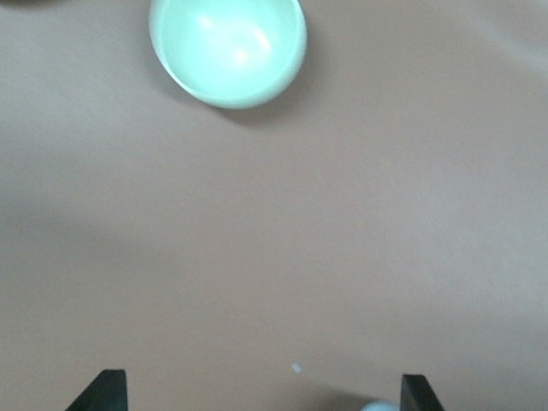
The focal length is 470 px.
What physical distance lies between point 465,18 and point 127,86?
356 mm

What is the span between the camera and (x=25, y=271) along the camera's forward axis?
1.588 ft

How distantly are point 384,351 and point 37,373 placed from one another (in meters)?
0.365

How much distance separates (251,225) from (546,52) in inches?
14.22

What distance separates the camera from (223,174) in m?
0.483

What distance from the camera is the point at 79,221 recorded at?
483 mm

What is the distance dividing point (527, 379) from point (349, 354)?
7.87 inches

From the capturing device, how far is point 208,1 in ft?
1.497

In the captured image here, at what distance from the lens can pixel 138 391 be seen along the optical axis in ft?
1.597

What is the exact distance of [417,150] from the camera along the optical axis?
48.3 cm

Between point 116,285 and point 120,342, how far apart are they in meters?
0.060

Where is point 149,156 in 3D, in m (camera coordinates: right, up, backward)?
(-0.127, 0.050, -0.482)

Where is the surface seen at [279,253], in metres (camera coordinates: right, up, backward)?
(0.007, -0.050, -0.485)

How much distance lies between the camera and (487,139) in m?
0.483

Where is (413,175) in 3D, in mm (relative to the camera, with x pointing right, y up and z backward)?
(146, 31, -484)

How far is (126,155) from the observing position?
18.99 inches

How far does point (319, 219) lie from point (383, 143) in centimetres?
10.4

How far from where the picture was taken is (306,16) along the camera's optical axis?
0.479 m

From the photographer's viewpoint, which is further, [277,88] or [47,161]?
[47,161]

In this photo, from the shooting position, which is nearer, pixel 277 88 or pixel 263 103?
pixel 277 88
